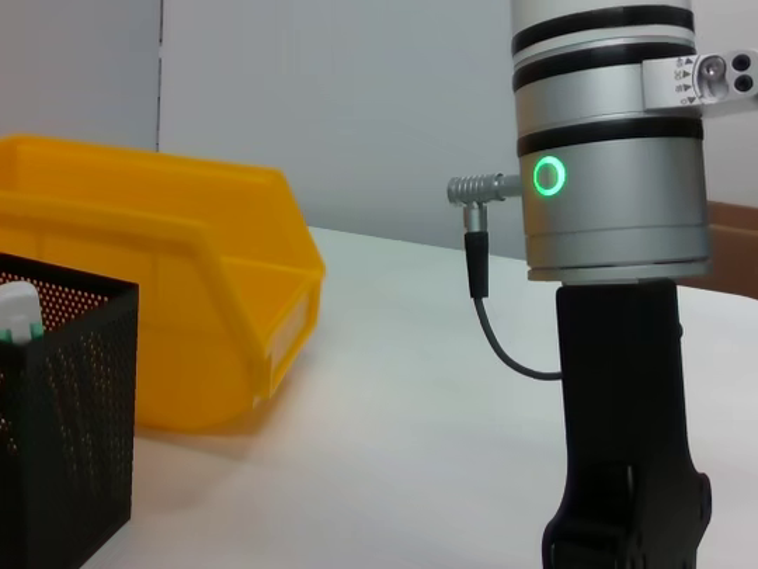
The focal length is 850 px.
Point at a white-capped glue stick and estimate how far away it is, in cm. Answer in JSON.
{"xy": [18, 308], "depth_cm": 28.1}
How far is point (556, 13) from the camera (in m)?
0.265
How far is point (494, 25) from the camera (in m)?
0.826
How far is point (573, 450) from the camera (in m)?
0.275
